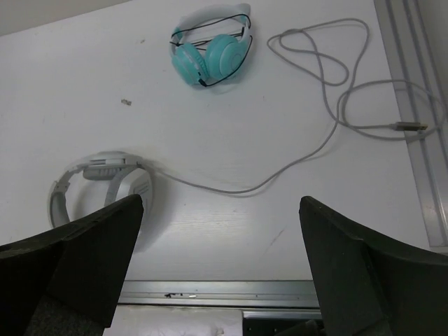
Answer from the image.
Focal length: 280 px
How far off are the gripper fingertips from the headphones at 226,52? 43.5 cm.
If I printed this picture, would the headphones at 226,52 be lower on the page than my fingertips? No.
